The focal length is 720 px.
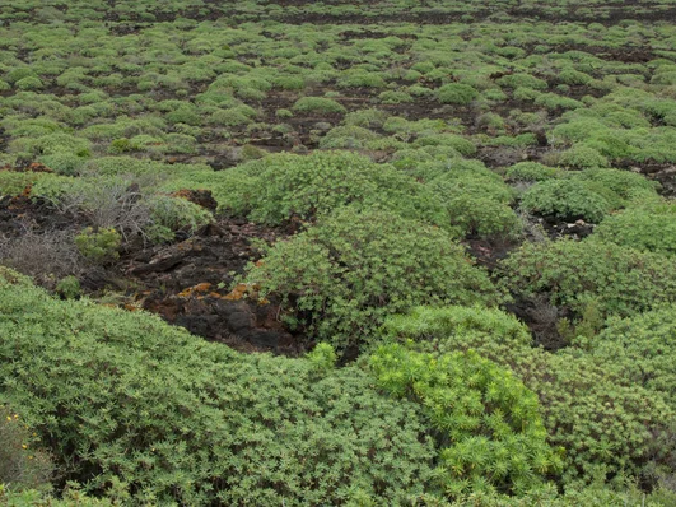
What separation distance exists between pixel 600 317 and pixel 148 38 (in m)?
34.1

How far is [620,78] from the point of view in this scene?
104 feet

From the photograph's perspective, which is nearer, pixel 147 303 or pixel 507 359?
pixel 507 359

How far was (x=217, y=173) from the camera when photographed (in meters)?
15.9

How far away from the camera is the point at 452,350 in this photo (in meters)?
6.89

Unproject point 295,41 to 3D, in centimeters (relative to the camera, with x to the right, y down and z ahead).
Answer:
(-227, -1146, 3918)

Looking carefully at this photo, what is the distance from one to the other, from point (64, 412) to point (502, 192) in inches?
393

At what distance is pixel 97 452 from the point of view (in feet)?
16.2

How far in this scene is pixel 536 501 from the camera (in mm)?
5200

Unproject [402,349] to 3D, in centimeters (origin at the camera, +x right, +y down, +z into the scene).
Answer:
(61, 91, 684)

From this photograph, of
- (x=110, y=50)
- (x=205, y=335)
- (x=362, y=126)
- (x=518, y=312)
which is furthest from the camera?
(x=110, y=50)

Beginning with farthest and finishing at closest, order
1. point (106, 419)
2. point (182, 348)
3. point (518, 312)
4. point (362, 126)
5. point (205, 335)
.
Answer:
1. point (362, 126)
2. point (518, 312)
3. point (205, 335)
4. point (182, 348)
5. point (106, 419)

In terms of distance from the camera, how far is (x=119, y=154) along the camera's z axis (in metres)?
19.1

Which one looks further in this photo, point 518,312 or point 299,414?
point 518,312

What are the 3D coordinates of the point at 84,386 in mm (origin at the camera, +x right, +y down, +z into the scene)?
(-1841, 967, 5276)

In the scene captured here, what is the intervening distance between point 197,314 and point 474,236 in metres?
5.27

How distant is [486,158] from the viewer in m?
19.4

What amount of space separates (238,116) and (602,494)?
807 inches

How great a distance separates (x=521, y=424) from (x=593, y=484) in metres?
0.73

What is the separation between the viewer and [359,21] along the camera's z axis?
1866 inches

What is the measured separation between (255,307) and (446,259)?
2.29m

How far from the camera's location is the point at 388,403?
242 inches
